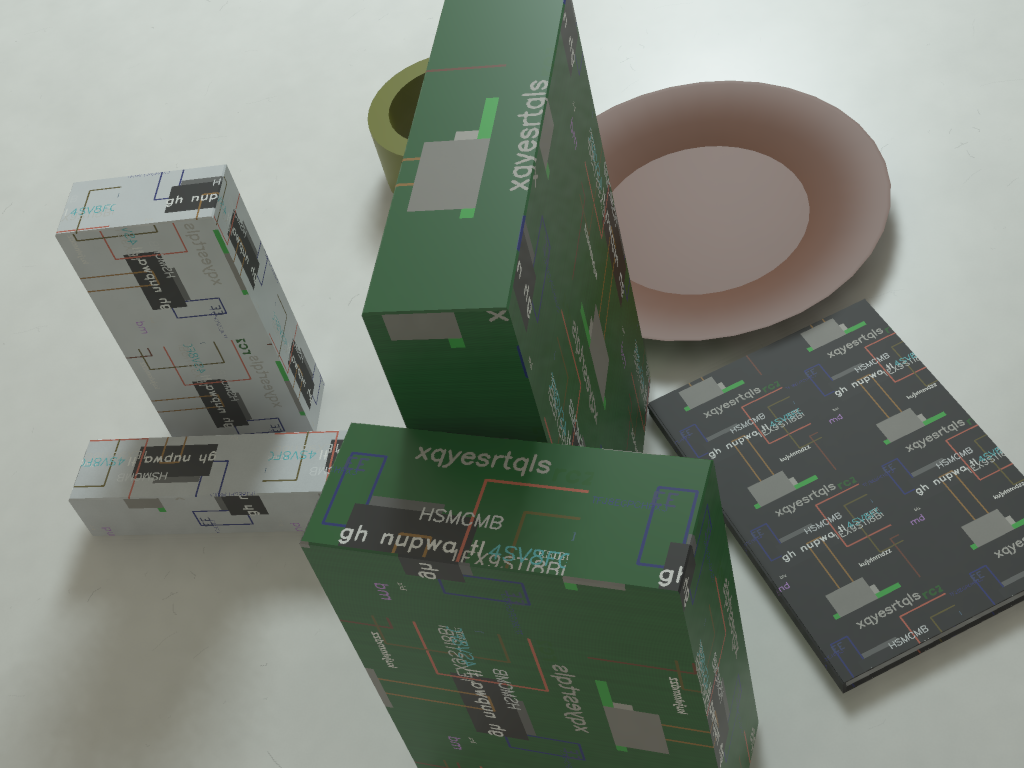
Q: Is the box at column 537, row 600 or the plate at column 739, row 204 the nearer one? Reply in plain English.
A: Between the box at column 537, row 600 and the plate at column 739, row 204, the lens is nearest to the box.
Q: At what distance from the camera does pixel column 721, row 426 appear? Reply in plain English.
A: The camera sees pixel column 721, row 426 at a depth of 84.1 centimetres.
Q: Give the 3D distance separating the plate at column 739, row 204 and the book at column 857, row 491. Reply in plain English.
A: The Euclidean distance from the plate at column 739, row 204 to the book at column 857, row 491 measures 22.9 centimetres.
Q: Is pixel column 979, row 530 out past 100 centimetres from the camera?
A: no
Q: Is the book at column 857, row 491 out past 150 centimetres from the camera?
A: no
